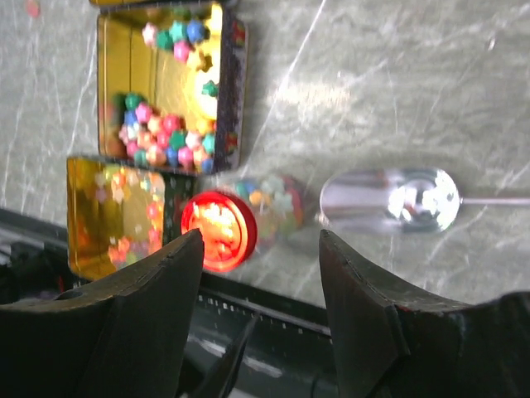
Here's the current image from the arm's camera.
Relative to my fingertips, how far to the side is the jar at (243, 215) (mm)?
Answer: left by 16
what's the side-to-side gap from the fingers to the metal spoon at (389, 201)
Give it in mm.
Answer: right by 106
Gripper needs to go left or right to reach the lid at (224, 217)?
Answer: left
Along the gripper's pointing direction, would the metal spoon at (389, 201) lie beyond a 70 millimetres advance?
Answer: yes
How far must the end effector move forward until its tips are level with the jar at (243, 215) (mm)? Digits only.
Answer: 65
